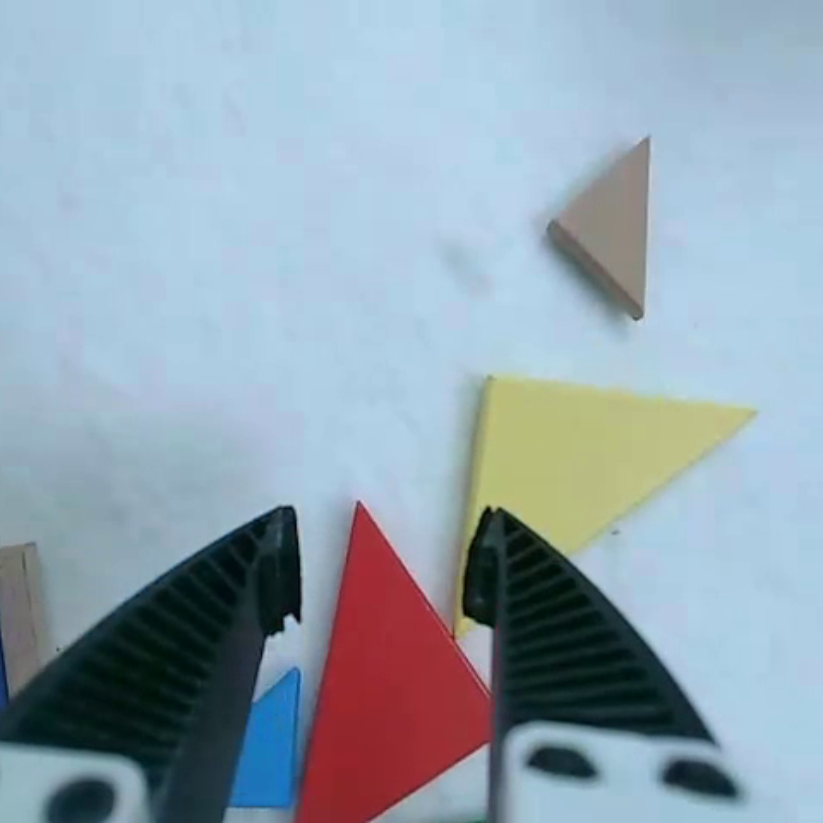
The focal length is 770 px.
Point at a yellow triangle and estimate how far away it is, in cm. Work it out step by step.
Pixel: (578, 455)
Endpoints: (498, 375), (610, 531)
Span in pixels = √((610 − 498)² + (531 − 375)²) = 192 px
Real span ≈ 4.9 cm
Distance from the camera = focal length × real span / span in pixels = 770 × 4.9 / 192 = 19.7 cm
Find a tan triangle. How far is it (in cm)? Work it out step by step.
Pixel: (607, 232)
Endpoints: (547, 226), (648, 229)
Span in pixels = √((648 − 547)² + (229 − 226)²) = 101 px
Real span ≈ 2.5 cm
Distance from the camera = focal length × real span / span in pixels = 770 × 2.5 / 101 = 19.1 cm
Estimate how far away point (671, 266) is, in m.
0.204
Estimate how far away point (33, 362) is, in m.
0.212
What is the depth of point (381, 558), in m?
0.198
